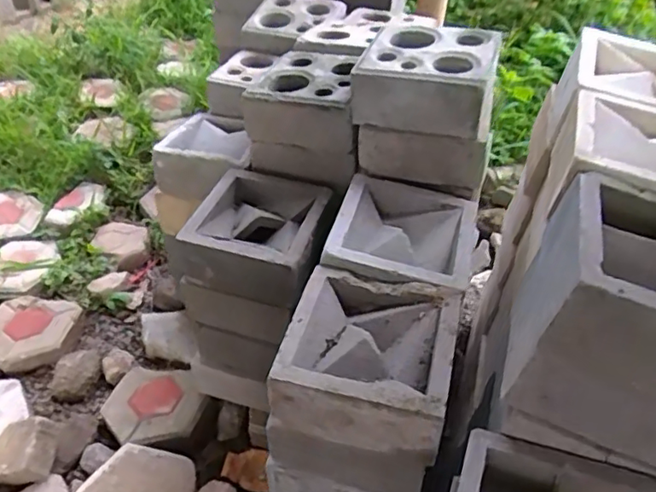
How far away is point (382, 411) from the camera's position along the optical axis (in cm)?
63.6

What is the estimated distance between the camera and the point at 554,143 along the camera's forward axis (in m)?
0.90

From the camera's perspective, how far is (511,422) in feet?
2.12

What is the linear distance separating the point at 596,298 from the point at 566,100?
1.692 feet

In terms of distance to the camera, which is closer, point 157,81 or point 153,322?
point 153,322

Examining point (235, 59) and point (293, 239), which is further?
point (235, 59)

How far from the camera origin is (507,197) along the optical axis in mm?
1666

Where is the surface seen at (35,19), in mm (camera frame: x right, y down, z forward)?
(-1259, -976, 2473)

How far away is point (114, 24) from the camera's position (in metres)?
2.18

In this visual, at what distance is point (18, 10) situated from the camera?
8.136ft

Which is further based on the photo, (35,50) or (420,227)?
(35,50)

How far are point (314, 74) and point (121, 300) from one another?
0.73 metres

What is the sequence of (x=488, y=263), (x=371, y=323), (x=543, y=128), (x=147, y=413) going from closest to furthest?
1. (x=371, y=323)
2. (x=543, y=128)
3. (x=147, y=413)
4. (x=488, y=263)

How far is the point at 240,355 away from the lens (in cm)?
103.8

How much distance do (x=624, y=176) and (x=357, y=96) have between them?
40.4 cm

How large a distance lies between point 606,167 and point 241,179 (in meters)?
0.59

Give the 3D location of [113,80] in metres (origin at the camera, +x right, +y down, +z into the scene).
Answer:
(-0.748, -0.575, 2.000)

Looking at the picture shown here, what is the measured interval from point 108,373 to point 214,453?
284 mm

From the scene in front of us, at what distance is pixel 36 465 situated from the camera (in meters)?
1.01

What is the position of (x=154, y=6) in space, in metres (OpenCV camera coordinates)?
(-0.694, -0.961, 2.309)

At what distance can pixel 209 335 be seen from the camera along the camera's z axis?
104.0 cm

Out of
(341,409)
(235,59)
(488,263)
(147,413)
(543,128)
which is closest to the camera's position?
(341,409)

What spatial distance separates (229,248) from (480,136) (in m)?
0.42
